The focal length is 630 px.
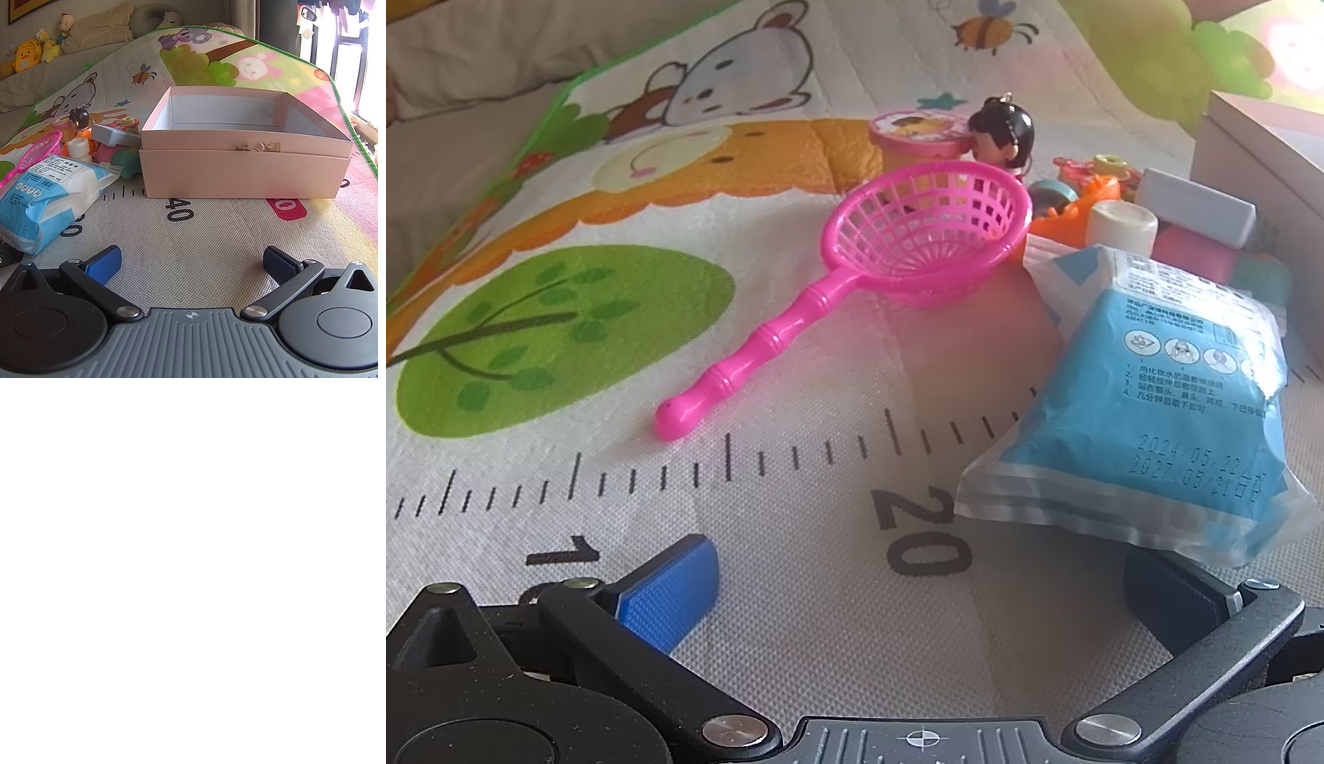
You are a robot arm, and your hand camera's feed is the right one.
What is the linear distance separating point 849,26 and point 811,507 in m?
0.594

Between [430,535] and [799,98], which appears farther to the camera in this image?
[799,98]

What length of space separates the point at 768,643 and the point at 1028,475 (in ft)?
0.232

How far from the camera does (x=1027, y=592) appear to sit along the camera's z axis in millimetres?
145

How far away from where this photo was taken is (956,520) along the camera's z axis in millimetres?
164

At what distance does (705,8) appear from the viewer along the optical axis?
1.068m

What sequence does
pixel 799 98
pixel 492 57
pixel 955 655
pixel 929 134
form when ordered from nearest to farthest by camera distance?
1. pixel 955 655
2. pixel 929 134
3. pixel 799 98
4. pixel 492 57

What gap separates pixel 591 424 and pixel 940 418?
0.115 m

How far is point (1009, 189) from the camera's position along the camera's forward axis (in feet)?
0.760

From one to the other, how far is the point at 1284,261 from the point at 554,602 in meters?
0.290

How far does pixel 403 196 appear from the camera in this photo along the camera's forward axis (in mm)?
741

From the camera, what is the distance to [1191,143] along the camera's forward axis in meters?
0.422

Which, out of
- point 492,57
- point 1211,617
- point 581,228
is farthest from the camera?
point 492,57

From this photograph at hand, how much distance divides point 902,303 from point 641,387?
0.105m

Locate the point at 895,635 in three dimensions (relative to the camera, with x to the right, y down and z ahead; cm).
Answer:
(0.8, 5.8, 13.7)

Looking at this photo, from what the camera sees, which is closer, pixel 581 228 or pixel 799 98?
pixel 581 228

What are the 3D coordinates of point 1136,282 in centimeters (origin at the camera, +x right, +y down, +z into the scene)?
(7.7, -2.8, 16.3)

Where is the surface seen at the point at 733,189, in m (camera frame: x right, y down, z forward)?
(-0.070, -0.109, 0.346)

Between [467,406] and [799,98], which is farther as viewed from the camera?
[799,98]

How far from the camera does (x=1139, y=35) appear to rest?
463 mm

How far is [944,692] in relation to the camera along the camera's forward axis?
0.411ft

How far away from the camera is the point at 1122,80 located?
0.471m
